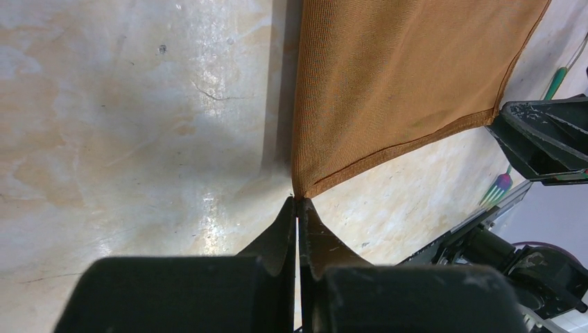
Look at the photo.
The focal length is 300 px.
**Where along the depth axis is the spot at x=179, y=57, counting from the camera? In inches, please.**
3.8

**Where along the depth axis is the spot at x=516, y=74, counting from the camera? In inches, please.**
11.3

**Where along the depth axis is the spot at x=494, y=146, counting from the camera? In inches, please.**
14.4

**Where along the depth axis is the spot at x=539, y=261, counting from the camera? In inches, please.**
16.2

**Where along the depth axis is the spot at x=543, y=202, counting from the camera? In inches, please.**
26.6

